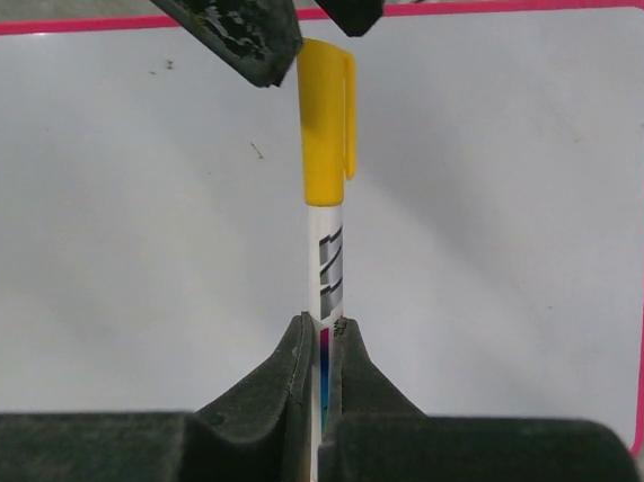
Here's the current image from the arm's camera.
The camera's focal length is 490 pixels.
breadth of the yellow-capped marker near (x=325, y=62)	14 mm
